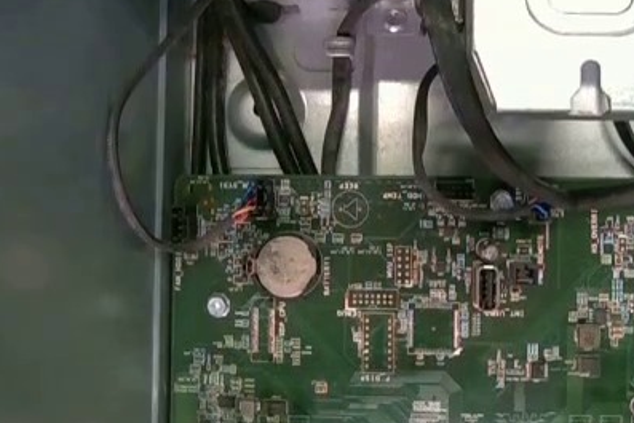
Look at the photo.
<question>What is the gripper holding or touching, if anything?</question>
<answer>Nothing; no gripper is visible</answer>
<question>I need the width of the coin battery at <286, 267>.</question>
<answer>0.022 m</answer>
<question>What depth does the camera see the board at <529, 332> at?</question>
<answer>0.209 m</answer>
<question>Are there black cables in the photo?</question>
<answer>Yes, several black cables are in view.</answer>
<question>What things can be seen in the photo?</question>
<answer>Green circuit board, coin battery, black cables, connectors, screws, metal casing</answer>
